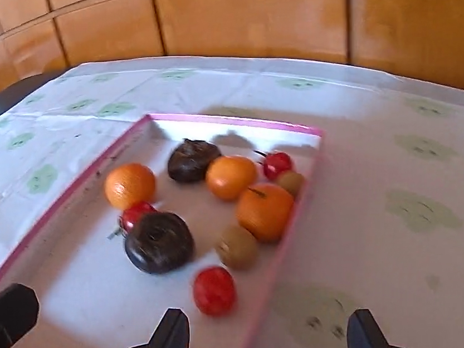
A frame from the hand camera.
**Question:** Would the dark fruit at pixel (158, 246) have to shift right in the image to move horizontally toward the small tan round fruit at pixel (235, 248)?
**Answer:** yes

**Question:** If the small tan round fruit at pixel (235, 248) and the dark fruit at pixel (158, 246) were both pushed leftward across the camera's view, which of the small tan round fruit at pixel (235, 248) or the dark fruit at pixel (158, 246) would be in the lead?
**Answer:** the dark fruit

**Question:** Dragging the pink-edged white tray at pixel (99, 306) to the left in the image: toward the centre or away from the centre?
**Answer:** away from the centre

